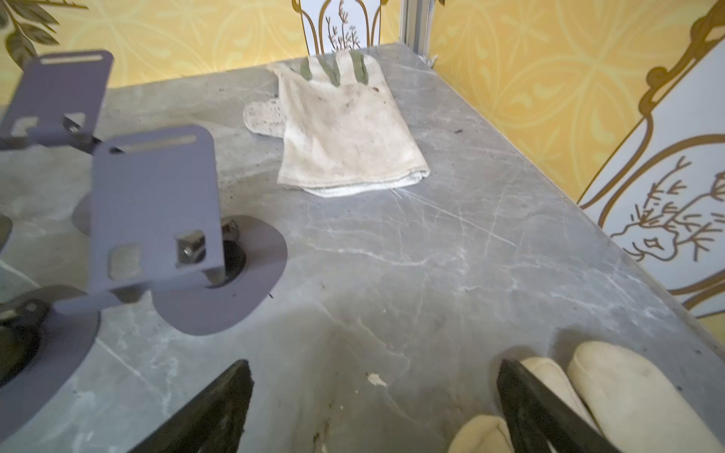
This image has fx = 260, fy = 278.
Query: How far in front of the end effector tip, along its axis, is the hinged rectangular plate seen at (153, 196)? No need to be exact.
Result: About 0.06 m.
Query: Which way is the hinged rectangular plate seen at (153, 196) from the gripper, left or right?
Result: For the hinged rectangular plate seen at (153, 196), it's left.
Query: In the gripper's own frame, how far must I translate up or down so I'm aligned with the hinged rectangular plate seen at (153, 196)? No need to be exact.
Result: The up/down move of the end effector in its own frame that lines it up with the hinged rectangular plate seen at (153, 196) is 0.04 m up.
